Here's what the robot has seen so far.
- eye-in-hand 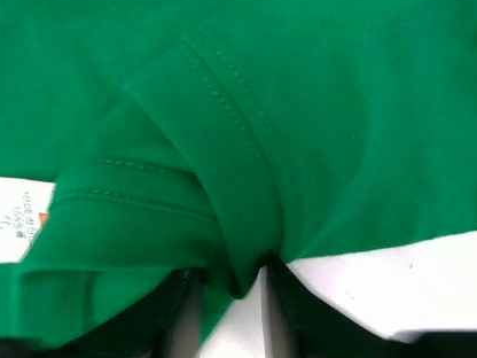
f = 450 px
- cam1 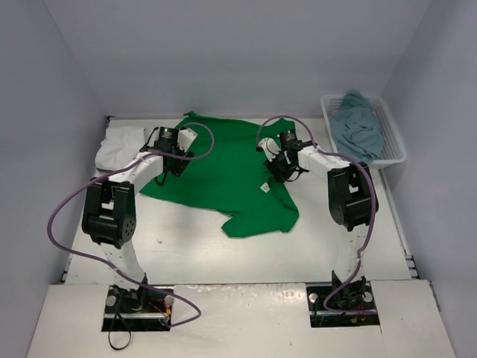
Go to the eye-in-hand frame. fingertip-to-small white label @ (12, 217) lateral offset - Left 8 cm.
